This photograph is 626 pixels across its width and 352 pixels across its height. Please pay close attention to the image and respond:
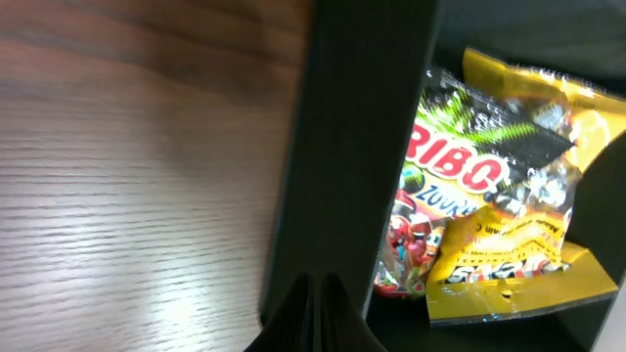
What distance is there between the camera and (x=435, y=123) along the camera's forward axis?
0.495 ft

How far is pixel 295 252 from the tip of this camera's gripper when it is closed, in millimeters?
55

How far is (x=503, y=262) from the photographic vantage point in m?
0.200

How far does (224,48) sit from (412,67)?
3.32 inches

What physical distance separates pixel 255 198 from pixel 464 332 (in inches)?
5.90

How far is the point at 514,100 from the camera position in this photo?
18.0 cm

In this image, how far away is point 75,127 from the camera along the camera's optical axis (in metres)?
0.122

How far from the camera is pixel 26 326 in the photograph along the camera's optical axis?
0.442 feet

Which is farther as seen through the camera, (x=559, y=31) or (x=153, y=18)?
(x=559, y=31)

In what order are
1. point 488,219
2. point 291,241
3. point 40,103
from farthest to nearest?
point 488,219
point 291,241
point 40,103

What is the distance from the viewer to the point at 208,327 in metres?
0.172

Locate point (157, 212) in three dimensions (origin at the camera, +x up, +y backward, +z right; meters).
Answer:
(-0.016, -0.144, -0.072)

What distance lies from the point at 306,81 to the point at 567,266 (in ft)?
0.671

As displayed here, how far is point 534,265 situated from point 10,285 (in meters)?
0.276

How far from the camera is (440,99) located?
5.70 inches

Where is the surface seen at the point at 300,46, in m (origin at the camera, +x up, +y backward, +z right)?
(0.062, -0.150, -0.007)

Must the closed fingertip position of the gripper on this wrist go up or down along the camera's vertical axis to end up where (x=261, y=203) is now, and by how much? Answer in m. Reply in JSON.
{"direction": "up", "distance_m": 0.020}

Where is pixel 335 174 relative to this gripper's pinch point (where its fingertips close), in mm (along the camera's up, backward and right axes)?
(34, -29, 9)

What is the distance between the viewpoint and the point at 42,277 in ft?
0.432

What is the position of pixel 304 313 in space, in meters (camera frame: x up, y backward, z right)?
(-0.031, -0.071, -0.002)

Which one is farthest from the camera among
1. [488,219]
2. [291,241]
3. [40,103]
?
[488,219]

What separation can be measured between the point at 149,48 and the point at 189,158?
0.048m

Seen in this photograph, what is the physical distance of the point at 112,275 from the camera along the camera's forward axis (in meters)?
0.143

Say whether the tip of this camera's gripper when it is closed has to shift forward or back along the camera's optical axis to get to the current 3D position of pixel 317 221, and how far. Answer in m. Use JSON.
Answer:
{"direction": "forward", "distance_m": 0.038}

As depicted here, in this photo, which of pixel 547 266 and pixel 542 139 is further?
pixel 547 266

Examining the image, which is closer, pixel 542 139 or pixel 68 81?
pixel 68 81
